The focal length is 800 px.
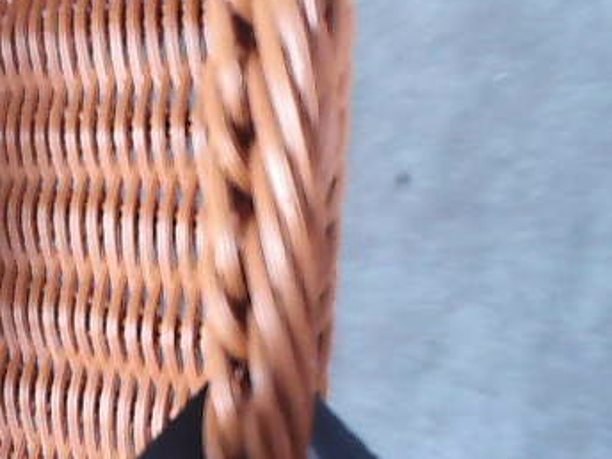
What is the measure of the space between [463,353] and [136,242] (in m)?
0.12

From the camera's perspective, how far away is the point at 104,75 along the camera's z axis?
183mm

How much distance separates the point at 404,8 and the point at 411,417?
137mm

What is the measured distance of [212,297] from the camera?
9.5 centimetres

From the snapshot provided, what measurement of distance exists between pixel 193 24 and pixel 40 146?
52 mm

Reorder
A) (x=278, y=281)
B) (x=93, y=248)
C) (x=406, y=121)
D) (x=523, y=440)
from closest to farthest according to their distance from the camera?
(x=278, y=281)
(x=93, y=248)
(x=523, y=440)
(x=406, y=121)

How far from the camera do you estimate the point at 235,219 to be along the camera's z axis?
9.5 centimetres

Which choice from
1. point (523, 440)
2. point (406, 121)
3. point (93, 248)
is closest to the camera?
point (93, 248)

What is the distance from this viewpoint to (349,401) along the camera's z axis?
0.856 feet

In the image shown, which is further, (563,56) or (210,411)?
(563,56)

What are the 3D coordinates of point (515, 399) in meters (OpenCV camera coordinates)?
(0.062, 0.051, 0.243)

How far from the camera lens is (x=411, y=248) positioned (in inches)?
10.33

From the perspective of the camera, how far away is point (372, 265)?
0.27 meters

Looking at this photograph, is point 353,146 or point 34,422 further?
point 353,146

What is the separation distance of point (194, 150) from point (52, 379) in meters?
0.07

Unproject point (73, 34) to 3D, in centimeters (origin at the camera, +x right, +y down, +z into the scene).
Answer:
(-5.5, -4.7, 19.0)

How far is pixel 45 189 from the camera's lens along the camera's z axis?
0.627 feet

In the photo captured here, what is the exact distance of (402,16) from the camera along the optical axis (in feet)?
0.91

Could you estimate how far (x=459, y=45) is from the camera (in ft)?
0.88

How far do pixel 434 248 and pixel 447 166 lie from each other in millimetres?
27

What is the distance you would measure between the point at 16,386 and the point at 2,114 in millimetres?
70

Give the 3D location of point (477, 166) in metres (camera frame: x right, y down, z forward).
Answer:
(0.054, -0.020, 0.259)

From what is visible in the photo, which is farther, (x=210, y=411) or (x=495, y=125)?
(x=495, y=125)
